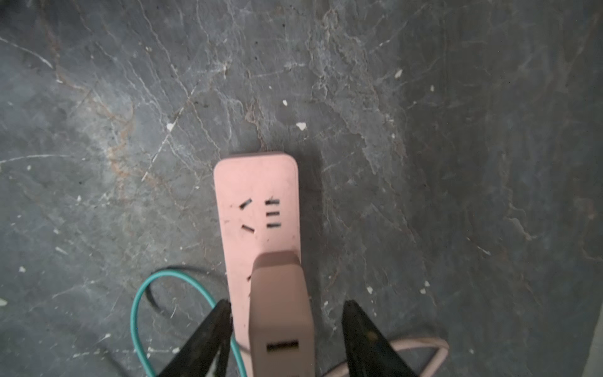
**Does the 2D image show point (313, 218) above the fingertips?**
Yes

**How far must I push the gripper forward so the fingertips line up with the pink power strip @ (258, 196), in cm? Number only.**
3.6

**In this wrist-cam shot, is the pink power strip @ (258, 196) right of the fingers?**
No

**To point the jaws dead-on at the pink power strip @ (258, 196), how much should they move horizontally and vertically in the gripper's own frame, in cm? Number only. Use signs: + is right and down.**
-1.8, -3.4

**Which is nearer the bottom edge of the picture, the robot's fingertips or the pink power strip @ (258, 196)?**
The robot's fingertips

